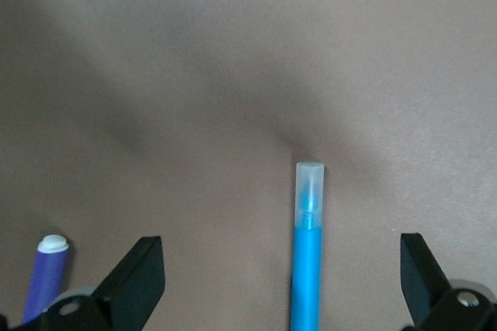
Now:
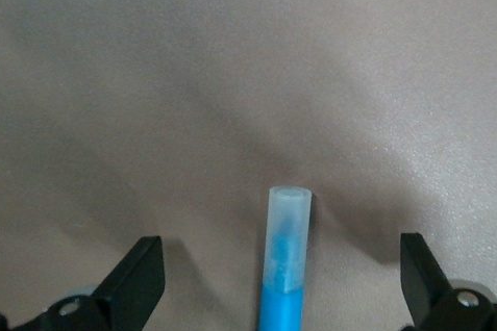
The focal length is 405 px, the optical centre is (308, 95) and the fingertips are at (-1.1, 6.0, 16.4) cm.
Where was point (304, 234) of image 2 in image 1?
[321, 191]
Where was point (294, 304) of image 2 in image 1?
[315, 237]
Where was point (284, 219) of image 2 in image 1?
[307, 182]
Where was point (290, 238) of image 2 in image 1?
[311, 194]
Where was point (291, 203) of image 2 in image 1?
[310, 171]
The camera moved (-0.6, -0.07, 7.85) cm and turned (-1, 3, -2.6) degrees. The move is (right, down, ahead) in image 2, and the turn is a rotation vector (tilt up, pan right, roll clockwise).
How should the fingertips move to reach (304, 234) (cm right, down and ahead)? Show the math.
Match in image 1: (321, 191)
Lens distortion: small
Without the rotation = (321, 191) rotated by (1, -3, 2.6) degrees = (296, 184)
Shift in y = 184 - 234 = -50 px
Pixels from centre = 184 - 95 = 89 px
Depth = (focal length × move down - pixels from centre × move ahead) / shift = (405 × (-0.07) - 89 × 7.85) / (-50) = (-28.35 - 698.65) / (-50) = -727 / (-50) = 14.5 cm
Right of the camera = (x - centre x) × depth / focal length = (304 - 308) × 14.5 / 405 = -0.1 cm
Down from the camera = (y - centre y) × depth / focal length = (234 - 95) × 14.5 / 405 = 5.0 cm
From the fingertips = (right, down, depth) - fingertips = (-0.1, 5.0, 14.5) - (-1.1, 6.0, 16.4) = (1.0, -1.0, -1.9) cm
Between the fingers? maybe
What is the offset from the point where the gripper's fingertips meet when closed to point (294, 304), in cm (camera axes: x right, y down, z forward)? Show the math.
Match in image 1: (315, 237)
Lens distortion: small
Without the rotation = (315, 237) rotated by (1, -3, 2.6) degrees = (288, 229)
Shift in y = 229 - 304 = -75 px
Pixels from centre = 229 - 95 = 134 px
Depth = (focal length × move down - pixels from centre × move ahead) / shift = (405 × (-0.07) - 134 × 7.85) / (-75) = (-28.35 - 1051.9) / (-75) = -1080.25 / (-75) = 14.4 cm
Right of the camera = (x - centre x) × depth / focal length = (294 - 308) × 14.4 / 405 = -0.5 cm
Down from the camera = (y - centre y) × depth / focal length = (304 - 95) × 14.4 / 405 = 7.4 cm
From the fingertips = (right, down, depth) - fingertips = (-0.5, 7.4, 14.4) - (-1.1, 6.0, 16.4) = (0.6, 1.4, -2.0) cm
Between the fingers? maybe
